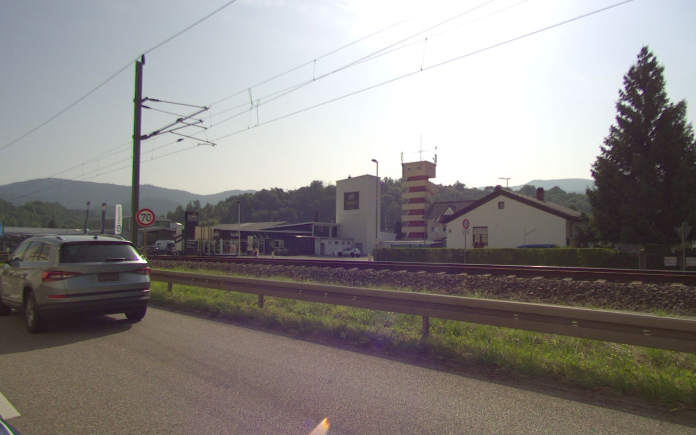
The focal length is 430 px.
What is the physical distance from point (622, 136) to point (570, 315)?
24.2m

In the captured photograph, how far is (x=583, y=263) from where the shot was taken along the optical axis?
22.0 meters

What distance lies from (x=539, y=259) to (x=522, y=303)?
16.8 metres

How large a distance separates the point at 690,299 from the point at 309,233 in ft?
242

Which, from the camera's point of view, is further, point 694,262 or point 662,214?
point 662,214

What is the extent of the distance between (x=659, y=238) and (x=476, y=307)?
21.6 meters

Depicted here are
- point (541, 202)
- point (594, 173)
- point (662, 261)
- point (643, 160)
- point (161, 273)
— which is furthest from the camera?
point (541, 202)

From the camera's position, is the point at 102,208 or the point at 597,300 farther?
the point at 102,208

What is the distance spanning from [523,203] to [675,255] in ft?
33.2

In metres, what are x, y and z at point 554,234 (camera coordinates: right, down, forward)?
(14.39, 1.15, 29.55)

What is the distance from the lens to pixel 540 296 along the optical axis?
8.49 m

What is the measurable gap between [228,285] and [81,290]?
3.58m

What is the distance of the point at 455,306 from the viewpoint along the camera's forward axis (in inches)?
335

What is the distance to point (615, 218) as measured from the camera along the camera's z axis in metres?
25.9

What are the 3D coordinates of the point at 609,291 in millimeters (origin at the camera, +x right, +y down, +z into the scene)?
(4929, 1353, 7933)

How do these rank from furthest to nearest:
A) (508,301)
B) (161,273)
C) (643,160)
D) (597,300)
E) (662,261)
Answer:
(643,160)
(662,261)
(508,301)
(597,300)
(161,273)

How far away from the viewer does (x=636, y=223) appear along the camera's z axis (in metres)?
24.2

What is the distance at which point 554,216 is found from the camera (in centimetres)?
2953

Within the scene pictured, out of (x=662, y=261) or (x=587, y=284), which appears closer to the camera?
(x=587, y=284)

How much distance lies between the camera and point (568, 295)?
8159 mm

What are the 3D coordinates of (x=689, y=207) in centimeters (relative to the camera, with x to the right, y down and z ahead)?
(1857, -49, 2295)

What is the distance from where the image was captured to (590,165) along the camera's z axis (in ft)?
94.7

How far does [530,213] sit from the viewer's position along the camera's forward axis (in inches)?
1211
